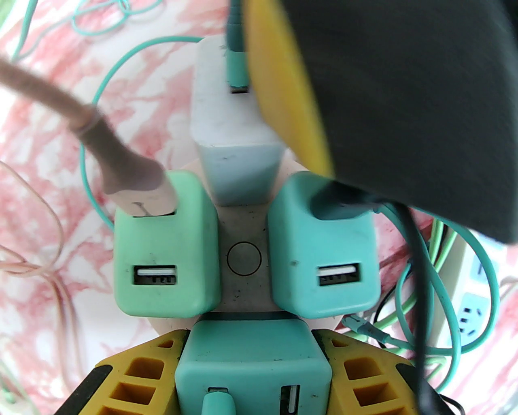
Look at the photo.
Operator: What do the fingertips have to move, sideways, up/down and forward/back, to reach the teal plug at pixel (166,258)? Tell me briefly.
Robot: It needs 0.016 metres to the left, 0.043 metres up and 0.010 metres back.
